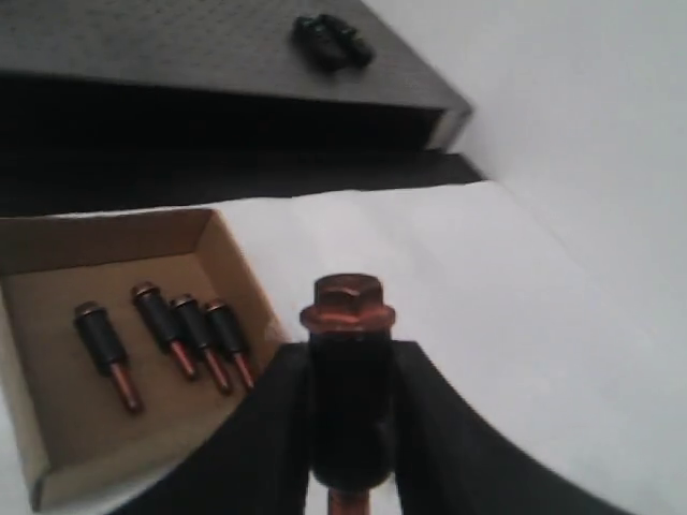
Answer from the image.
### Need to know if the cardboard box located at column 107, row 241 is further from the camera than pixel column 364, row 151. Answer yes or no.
No.

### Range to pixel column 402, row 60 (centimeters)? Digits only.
79.1

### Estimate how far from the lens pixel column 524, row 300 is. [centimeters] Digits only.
57.6

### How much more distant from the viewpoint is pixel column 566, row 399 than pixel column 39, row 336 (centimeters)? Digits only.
16.5

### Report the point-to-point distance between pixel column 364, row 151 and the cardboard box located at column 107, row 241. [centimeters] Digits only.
37.1

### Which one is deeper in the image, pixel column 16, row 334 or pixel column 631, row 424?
pixel column 631, row 424

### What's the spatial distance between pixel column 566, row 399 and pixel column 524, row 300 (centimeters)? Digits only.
11.6

